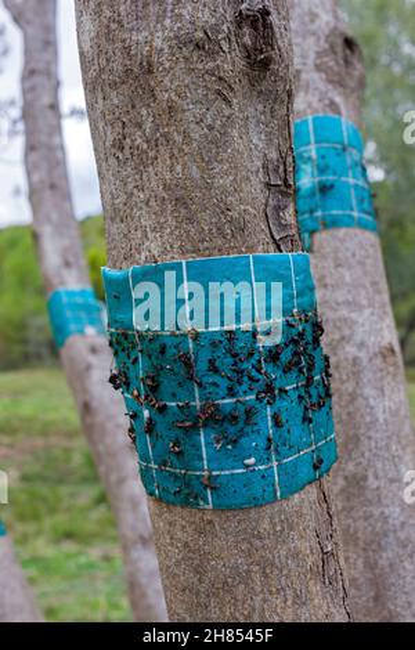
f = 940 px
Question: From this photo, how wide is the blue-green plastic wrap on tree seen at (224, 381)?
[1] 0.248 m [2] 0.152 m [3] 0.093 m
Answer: [2] 0.152 m

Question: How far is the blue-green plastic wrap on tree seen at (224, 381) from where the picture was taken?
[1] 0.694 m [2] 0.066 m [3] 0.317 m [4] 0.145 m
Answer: [1] 0.694 m

